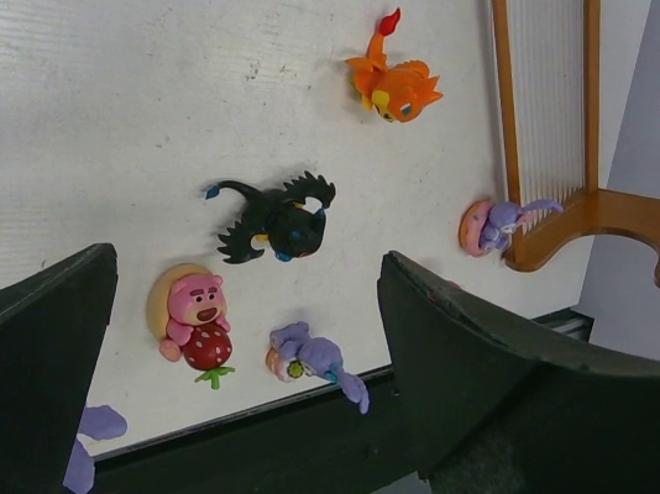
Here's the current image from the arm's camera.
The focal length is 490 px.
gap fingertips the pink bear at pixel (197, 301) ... 16.7cm
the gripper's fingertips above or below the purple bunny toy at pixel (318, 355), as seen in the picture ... above
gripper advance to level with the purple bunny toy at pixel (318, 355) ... 6.1cm
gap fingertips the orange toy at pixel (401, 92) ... 23.8cm
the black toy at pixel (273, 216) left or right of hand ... right
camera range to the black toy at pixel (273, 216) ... 32.7cm
